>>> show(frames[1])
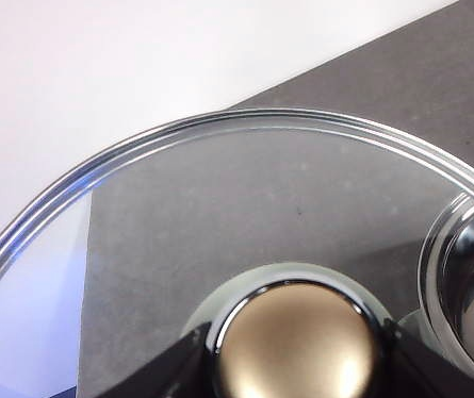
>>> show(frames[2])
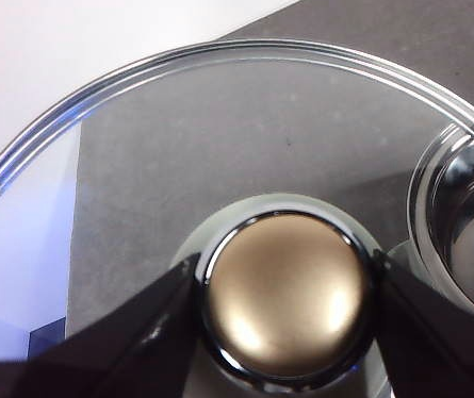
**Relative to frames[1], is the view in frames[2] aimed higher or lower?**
lower

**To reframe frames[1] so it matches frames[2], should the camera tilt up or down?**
down

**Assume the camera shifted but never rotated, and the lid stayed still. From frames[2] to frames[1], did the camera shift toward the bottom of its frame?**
no

